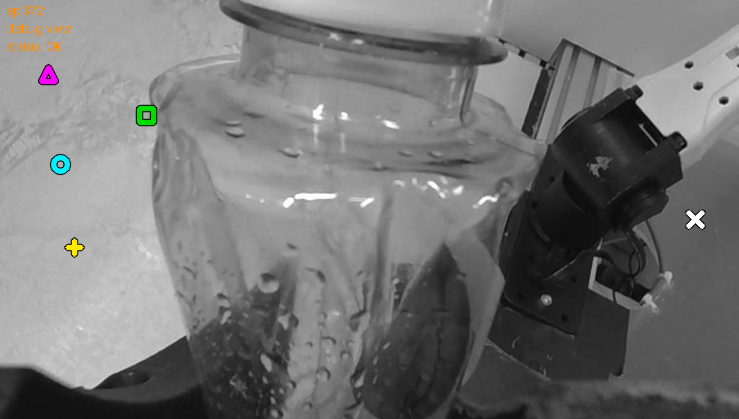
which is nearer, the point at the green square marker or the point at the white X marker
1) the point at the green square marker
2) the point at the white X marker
1)
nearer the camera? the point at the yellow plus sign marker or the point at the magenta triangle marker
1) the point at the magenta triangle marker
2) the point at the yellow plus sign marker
2)
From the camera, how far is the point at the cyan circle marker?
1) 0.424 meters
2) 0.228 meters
1)
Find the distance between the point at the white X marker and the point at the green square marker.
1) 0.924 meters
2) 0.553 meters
2)
